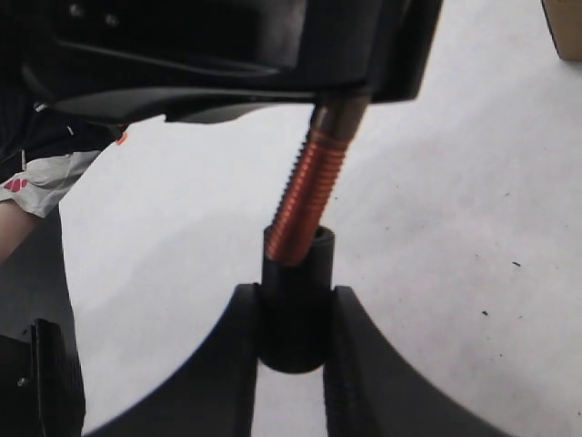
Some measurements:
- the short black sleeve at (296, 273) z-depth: 0.11 meters
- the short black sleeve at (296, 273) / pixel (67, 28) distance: 0.07 meters
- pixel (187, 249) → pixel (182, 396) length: 0.34 meters
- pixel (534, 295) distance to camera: 0.22 meters
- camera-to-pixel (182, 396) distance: 0.07 meters
